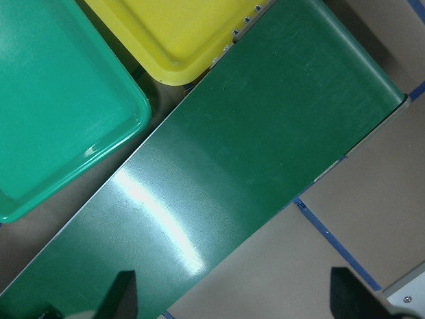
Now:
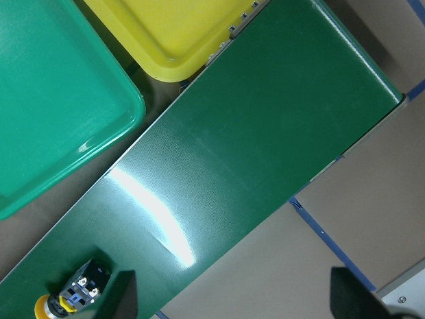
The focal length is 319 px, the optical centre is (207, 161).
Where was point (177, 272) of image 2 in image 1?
[182, 273]
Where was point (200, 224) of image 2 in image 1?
[205, 225]
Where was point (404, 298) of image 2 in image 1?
[409, 298]
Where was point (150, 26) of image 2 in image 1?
[155, 31]
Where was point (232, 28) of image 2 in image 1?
[235, 32]
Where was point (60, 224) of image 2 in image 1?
[68, 226]
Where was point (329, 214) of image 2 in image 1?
[333, 214]
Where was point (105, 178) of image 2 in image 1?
[111, 182]
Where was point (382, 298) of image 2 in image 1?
[387, 298]
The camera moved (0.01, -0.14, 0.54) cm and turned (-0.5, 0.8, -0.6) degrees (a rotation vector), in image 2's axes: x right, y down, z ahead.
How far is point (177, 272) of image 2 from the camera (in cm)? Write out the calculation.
Match in image 1: (182, 273)
Lens distortion: small
Corrected for the turn = (182, 273) rotated by (0.5, -0.8, 0.6) degrees = (176, 270)
Shift in y = 270 - 272 = -2 px, too small to triangulate
Depth by eye: about 34.6 cm
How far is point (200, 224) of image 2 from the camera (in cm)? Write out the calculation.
Match in image 1: (205, 225)
Lens distortion: small
Corrected for the turn = (205, 225) rotated by (0.5, -0.8, 0.6) degrees = (200, 222)
Shift in y = 222 - 224 = -2 px, too small to triangulate
Depth by eye: about 33.0 cm
